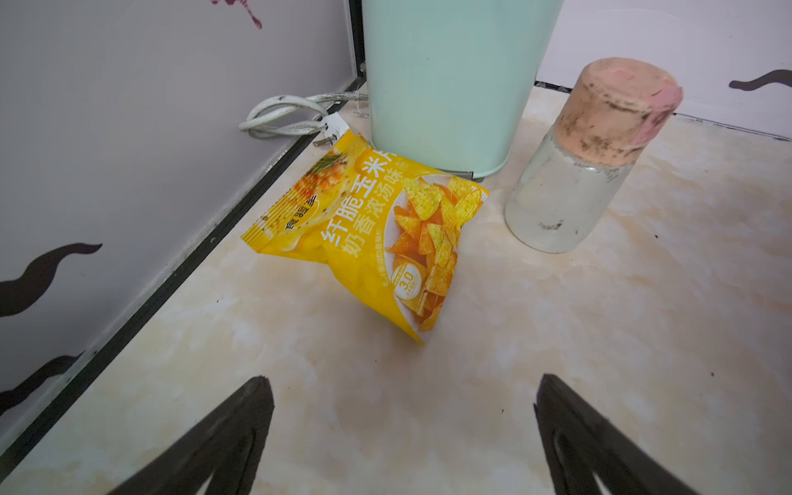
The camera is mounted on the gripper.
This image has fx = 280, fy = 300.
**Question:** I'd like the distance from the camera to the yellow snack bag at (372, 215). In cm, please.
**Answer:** 17.8 cm

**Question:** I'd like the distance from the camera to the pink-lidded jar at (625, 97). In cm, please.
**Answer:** 13.2 cm

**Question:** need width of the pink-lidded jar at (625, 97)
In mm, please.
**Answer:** 51 mm

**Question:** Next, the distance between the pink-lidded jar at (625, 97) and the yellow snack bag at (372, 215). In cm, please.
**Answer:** 14.3 cm

